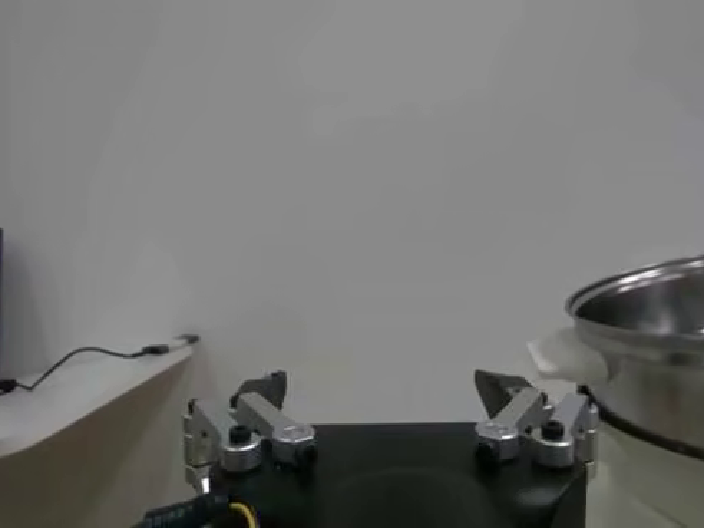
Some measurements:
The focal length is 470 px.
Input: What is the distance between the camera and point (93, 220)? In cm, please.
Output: 75.1 centimetres from the camera.
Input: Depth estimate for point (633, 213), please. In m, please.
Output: Roughly 0.637 metres.
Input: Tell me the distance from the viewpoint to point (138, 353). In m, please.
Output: About 0.669 metres.
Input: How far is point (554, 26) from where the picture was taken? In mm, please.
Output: Its depth is about 635 millimetres.
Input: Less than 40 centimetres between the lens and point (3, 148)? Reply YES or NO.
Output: NO
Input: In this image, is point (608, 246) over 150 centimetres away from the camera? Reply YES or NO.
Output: NO
